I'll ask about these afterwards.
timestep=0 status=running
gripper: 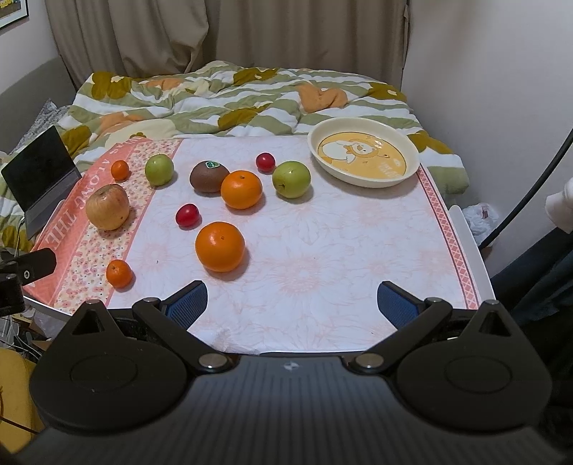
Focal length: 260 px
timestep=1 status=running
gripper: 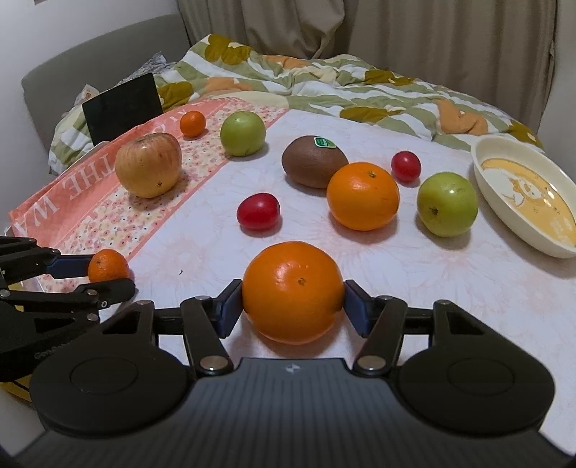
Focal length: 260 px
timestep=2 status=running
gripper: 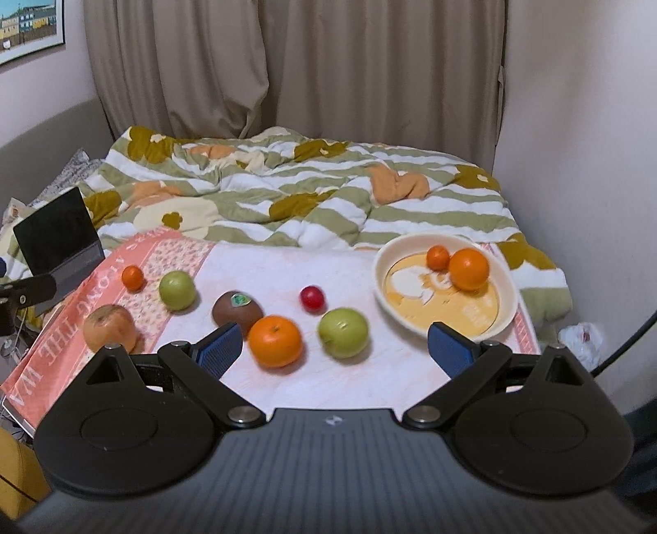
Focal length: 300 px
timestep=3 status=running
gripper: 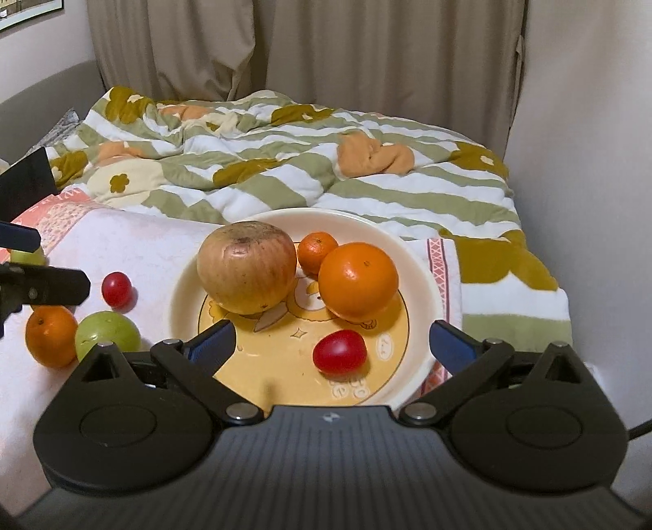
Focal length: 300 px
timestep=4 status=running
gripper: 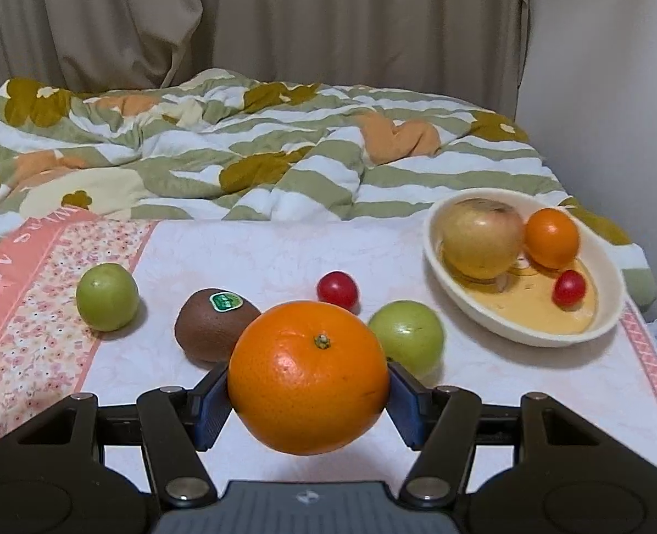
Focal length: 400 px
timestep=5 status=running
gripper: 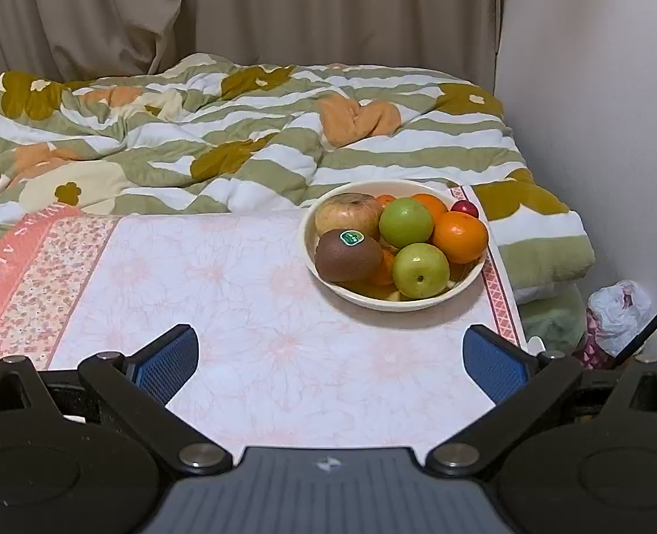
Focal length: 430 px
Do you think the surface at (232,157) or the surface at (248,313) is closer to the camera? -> surface at (248,313)
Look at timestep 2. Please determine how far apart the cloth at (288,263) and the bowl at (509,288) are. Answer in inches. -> 12
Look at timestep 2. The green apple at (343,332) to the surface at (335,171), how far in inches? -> 33
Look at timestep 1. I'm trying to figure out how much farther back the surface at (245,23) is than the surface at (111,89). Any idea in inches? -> 19
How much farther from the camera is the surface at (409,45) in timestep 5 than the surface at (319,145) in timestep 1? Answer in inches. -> 47
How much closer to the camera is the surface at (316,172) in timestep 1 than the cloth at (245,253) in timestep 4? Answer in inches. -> 5
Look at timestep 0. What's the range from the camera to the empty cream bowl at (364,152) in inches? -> 18
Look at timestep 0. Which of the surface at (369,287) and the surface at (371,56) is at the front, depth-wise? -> surface at (369,287)
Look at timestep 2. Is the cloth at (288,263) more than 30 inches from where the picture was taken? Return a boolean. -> False
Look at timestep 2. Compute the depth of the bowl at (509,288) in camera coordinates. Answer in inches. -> 14
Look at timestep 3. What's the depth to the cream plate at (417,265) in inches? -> 9
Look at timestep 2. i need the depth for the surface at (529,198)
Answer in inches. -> 39
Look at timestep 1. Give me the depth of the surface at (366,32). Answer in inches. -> 43
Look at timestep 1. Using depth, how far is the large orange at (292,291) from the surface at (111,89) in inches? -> 39
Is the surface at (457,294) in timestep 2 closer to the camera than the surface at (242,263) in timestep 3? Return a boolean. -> False
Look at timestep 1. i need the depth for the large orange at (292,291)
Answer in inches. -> 5
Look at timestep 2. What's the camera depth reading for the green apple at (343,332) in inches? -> 12
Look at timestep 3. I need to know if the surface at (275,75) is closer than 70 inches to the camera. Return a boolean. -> True
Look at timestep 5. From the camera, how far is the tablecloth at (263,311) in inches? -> 17
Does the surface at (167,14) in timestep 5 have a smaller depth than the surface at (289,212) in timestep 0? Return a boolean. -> False
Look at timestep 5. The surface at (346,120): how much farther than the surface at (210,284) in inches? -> 22
